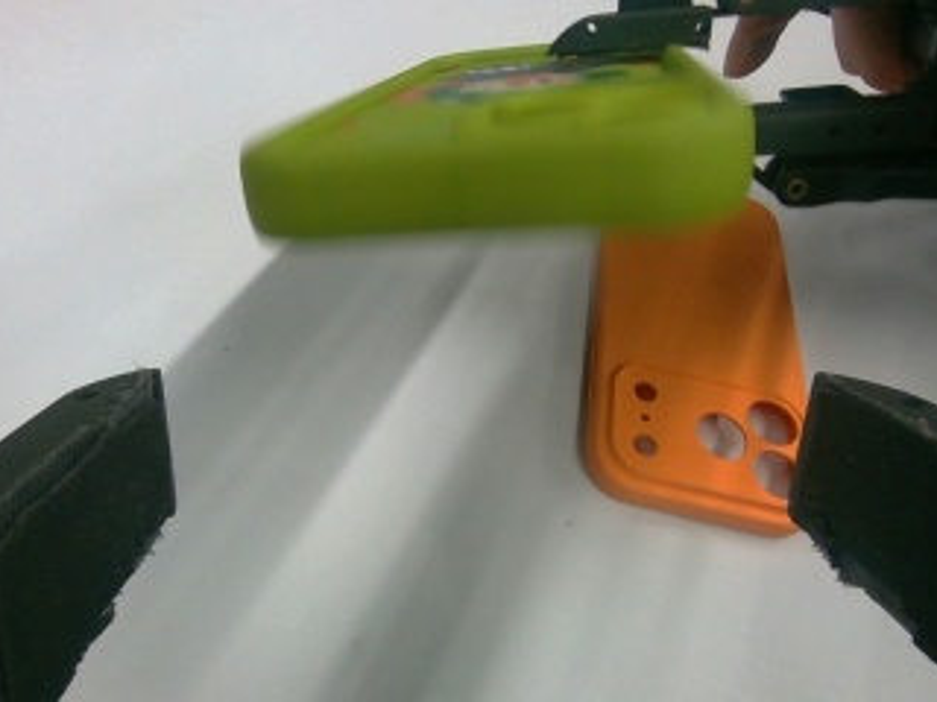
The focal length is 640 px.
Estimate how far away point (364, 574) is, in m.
0.179
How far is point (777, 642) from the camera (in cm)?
18.1
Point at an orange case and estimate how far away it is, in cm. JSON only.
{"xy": [695, 419], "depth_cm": 20.4}
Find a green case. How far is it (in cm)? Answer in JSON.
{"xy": [508, 138], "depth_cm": 10.8}
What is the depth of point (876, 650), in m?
0.183
